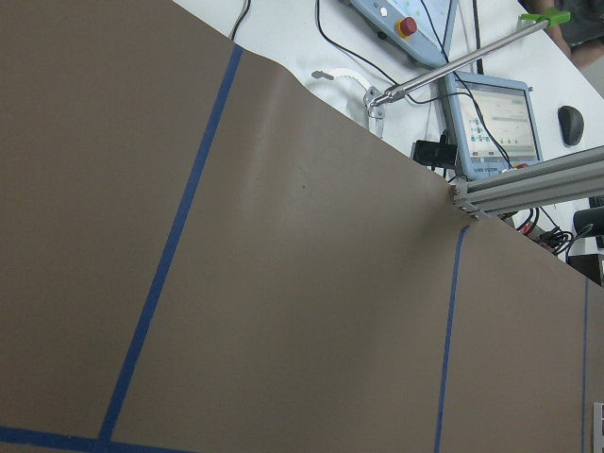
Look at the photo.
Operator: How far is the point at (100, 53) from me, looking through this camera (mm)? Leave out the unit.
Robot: 384
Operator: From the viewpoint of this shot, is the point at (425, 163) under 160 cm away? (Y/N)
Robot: Y
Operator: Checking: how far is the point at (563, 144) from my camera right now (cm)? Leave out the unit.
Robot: 113.1
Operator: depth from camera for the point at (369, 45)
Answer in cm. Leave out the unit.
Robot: 75.3
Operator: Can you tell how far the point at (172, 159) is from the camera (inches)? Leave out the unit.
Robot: 16.0
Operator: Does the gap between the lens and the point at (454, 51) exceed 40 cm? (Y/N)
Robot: Y
